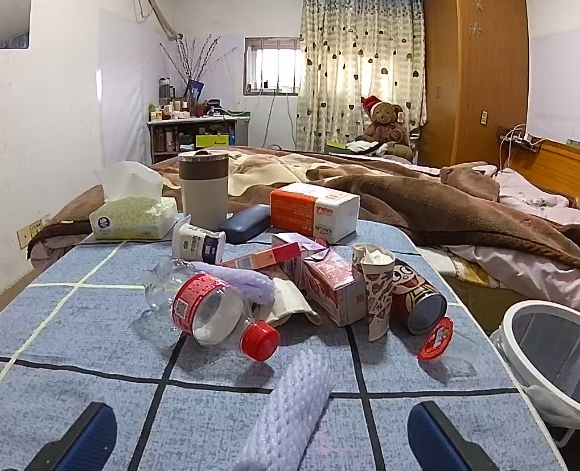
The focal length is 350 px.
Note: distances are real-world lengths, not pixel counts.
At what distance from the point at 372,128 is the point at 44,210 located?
2379mm

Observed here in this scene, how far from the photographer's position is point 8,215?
3.747 ft

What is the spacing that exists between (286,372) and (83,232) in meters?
0.744

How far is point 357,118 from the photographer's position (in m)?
2.767

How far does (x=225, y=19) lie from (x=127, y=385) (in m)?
3.104

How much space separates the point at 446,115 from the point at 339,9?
1.237 m

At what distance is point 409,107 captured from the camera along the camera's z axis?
8.638ft

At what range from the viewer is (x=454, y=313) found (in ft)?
1.223

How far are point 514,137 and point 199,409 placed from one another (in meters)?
2.259

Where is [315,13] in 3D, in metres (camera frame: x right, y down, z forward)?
(0.240, -1.857, 2.472)

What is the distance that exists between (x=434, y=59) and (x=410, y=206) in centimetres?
210.0

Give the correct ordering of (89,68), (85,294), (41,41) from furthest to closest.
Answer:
(89,68) > (41,41) > (85,294)

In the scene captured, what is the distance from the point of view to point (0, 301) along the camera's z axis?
1.082 m

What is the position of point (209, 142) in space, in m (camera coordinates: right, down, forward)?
(-0.597, -0.726, 2.572)

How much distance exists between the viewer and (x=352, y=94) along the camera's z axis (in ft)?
8.865

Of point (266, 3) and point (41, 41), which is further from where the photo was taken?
point (266, 3)

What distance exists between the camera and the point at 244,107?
2835 millimetres

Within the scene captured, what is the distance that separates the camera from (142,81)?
2.282 meters

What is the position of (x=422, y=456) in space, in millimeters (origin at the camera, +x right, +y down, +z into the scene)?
(43, 66, 87)

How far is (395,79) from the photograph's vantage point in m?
2.616

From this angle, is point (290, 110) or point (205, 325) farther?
point (290, 110)

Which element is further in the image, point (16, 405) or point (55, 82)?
point (55, 82)

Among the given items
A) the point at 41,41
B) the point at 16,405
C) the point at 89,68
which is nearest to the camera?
the point at 16,405
